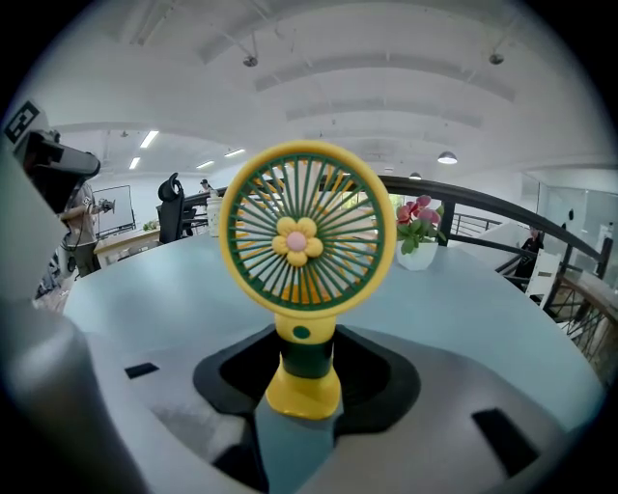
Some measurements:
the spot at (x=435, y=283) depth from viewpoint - 0.232 meters
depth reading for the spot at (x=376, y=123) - 3.224 meters
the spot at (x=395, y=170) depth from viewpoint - 4.862 meters
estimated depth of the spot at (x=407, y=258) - 0.275 meters
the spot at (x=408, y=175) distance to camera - 4.694 meters
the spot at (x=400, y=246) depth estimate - 0.274 meters
